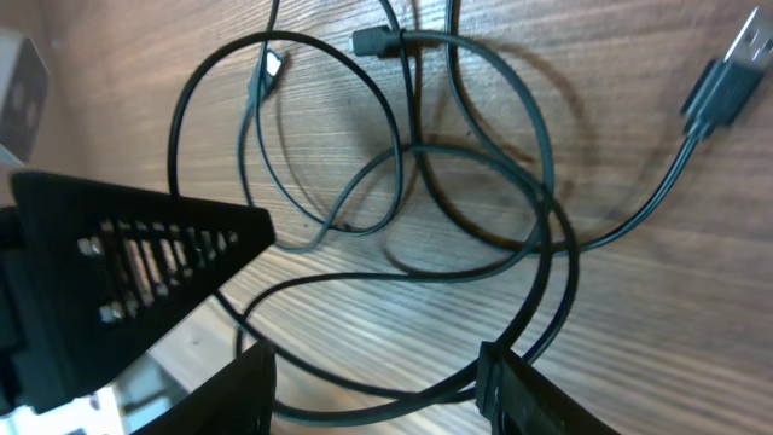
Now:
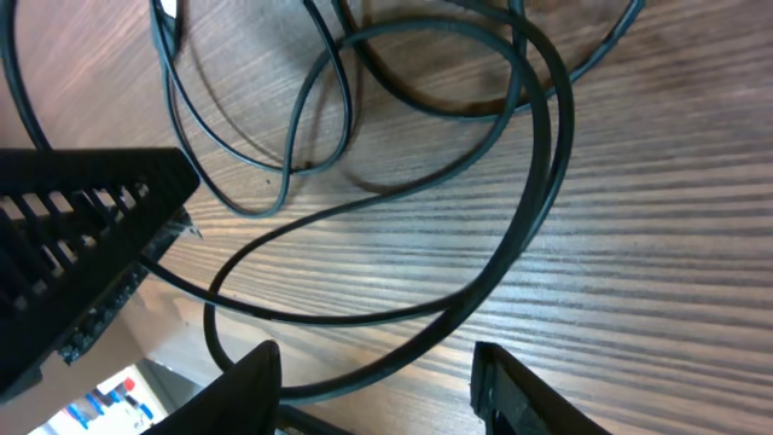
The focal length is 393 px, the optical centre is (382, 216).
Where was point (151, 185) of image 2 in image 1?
[240, 235]
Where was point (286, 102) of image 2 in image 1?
[345, 173]
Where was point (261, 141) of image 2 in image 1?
[311, 193]
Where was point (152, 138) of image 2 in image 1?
[214, 151]
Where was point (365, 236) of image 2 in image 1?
[376, 299]
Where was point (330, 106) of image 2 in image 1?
[381, 192]
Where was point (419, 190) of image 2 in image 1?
[434, 281]
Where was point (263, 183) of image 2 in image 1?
[301, 225]
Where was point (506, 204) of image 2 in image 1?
[500, 318]
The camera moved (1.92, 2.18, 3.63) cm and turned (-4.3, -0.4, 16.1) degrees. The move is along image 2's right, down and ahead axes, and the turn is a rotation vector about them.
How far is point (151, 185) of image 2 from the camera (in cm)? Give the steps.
Match in image 1: (240, 235)
Lens distortion: small
With the camera's turn undone = (240, 235) rotated by (4.3, 0.4, -16.1) degrees = (250, 244)
Disparity in x = 250 - 151 = 99 px
Pixels from centre = 250 - 382 = -132 px
Depth = (focal length · move right - pixels from centre · move ahead) / disparity = (393 · 1.92 - (-132) · 3.63) / 99 = (754.56 - (-479.16)) / 99 = 1233.72 / 99 = 12.5 cm
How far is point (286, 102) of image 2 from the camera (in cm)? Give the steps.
Match in image 1: (345, 173)
Lens distortion: small
With the camera's turn undone = (345, 173) rotated by (4.3, 0.4, -16.1) degrees = (333, 155)
Disparity in y = 155 - 102 = 53 px
Pixels from centre = 155 - 216 = -61 px
Depth = (focal length · move down - pixels from centre · move ahead) / disparity = (393 · 2.18 - (-61) · 3.63) / 53 = (856.74 - (-221.43)) / 53 = 1078.17 / 53 = 20.3 cm
